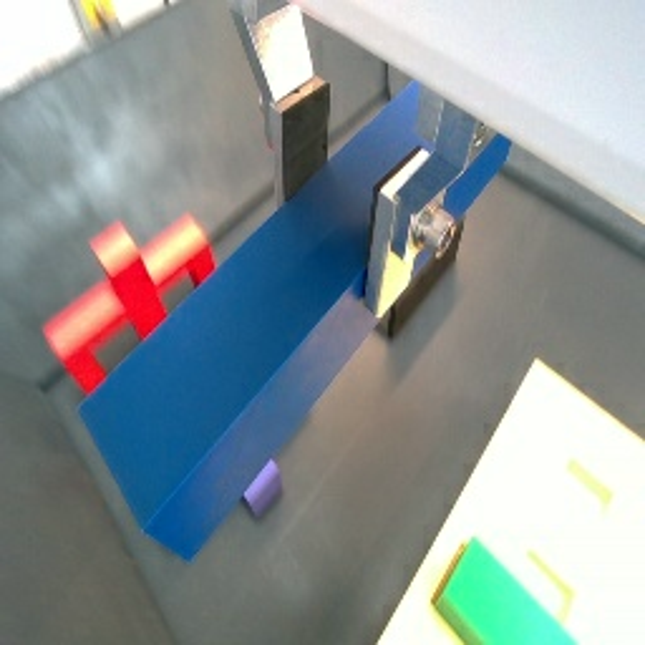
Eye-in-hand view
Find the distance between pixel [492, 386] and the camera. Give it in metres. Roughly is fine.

approx. 0.38 metres

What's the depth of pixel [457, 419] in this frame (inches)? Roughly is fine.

approx. 14 inches

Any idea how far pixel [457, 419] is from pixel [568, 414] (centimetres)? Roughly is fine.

approx. 9 centimetres

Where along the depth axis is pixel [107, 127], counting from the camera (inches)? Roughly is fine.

approx. 17 inches

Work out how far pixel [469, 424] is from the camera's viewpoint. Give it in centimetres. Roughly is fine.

approx. 36 centimetres

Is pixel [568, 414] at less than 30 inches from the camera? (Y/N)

Y

